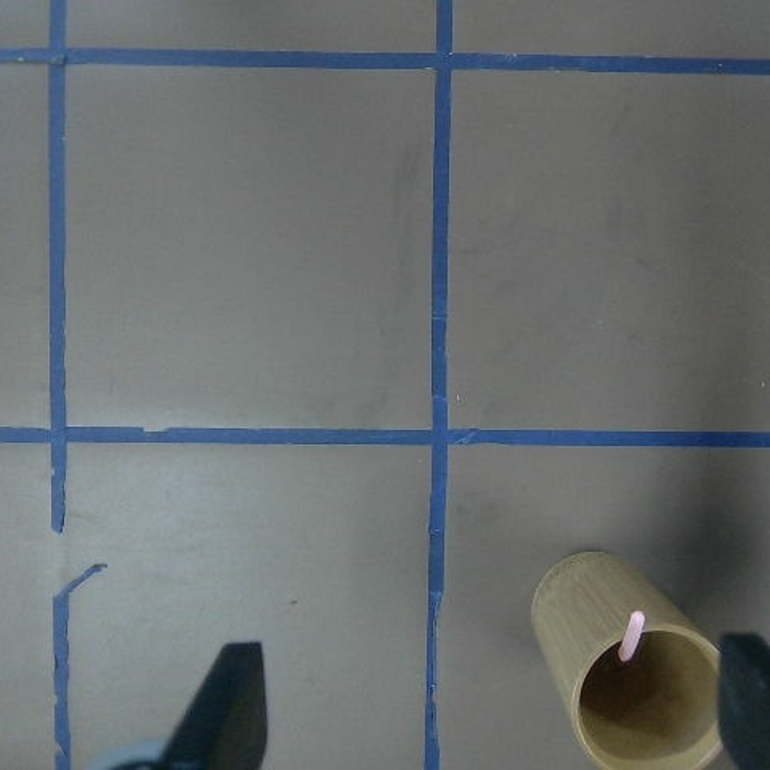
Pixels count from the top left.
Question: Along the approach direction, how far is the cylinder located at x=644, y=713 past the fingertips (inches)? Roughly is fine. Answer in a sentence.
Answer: The cylinder located at x=644, y=713 lies ahead of the gripper tips, along the gripper axis, by 10 inches.

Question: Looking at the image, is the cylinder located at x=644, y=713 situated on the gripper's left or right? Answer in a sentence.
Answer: Compared with the jaws, the cylinder located at x=644, y=713 is off to the right.

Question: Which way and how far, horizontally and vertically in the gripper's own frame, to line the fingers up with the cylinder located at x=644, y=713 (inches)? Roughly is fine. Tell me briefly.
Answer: Move 4 inches right and 6 inches down.

